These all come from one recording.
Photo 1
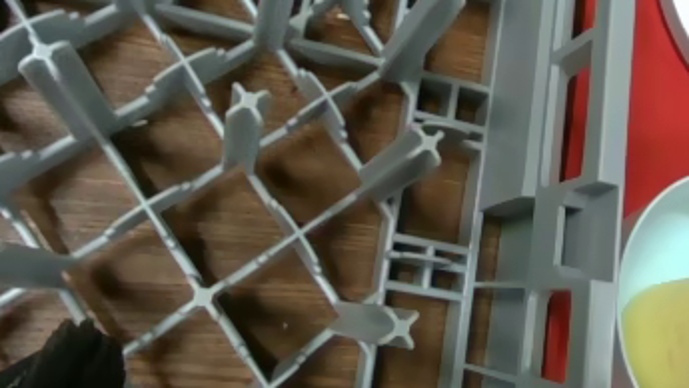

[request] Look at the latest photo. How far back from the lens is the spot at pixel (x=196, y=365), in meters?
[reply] 0.256 m
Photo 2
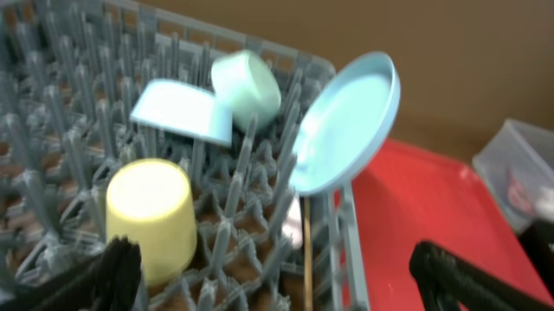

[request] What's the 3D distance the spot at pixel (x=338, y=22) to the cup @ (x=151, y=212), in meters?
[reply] 0.534 m
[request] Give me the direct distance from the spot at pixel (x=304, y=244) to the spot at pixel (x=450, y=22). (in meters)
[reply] 0.541 m
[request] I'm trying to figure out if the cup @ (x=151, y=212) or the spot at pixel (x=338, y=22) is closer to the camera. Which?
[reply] the cup @ (x=151, y=212)
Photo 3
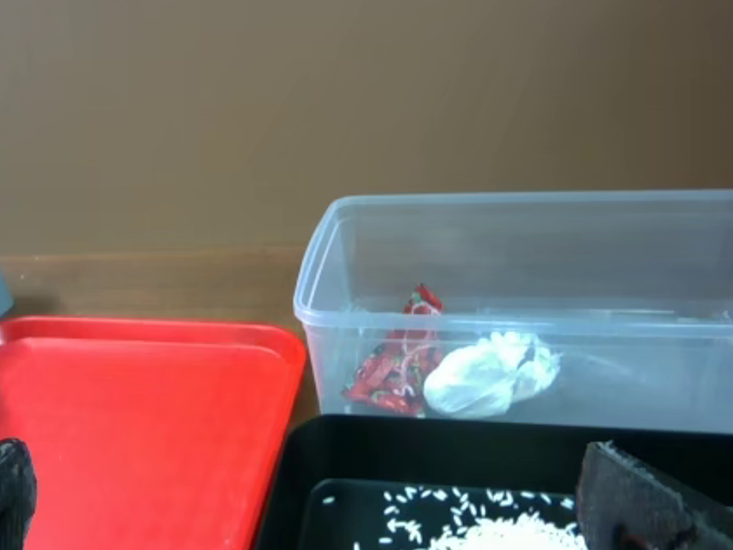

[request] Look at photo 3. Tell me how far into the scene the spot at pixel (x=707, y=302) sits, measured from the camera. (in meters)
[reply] 0.449 m
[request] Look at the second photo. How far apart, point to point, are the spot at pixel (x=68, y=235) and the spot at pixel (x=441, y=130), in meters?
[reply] 0.713 m
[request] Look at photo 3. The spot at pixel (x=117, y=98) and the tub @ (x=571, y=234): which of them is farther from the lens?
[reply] the spot at pixel (x=117, y=98)
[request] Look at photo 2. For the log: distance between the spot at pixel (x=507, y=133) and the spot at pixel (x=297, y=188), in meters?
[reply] 0.436 m
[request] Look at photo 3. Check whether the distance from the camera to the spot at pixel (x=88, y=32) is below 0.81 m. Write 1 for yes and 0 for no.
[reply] 1
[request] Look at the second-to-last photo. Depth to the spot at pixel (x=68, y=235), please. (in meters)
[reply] 0.260 m
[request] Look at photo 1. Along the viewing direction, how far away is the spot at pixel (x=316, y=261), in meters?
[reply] 0.254 m
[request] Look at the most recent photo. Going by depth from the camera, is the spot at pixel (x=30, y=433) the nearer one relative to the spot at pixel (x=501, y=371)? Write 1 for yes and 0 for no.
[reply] 0
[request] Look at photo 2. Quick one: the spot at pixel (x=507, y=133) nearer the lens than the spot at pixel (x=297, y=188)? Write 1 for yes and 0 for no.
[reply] 0
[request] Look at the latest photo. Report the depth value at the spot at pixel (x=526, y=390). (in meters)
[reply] 0.310 m
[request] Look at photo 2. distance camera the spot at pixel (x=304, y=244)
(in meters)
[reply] 0.321 m
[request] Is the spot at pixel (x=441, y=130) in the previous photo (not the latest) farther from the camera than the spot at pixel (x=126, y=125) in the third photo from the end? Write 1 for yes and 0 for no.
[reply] 1
